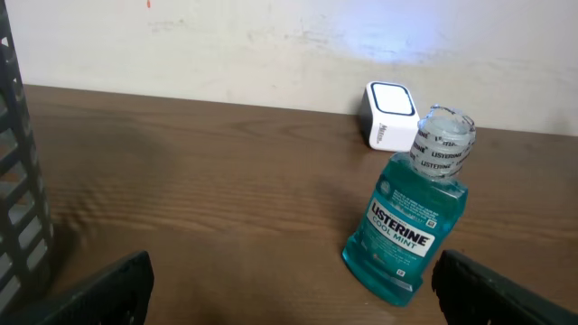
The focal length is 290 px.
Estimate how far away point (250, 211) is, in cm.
35.1
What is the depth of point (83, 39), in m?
0.519
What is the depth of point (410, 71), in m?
0.593
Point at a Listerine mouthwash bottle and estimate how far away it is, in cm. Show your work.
Pixel: (409, 225)
Edges: (378, 180), (454, 224)
Span in the image = √((454 - 378)² + (224 - 180)²) = 88 px
True span ≈ 6.4 cm
Depth = focal length · true span / span in the image = 290 · 6.4 / 88 = 21.1 cm
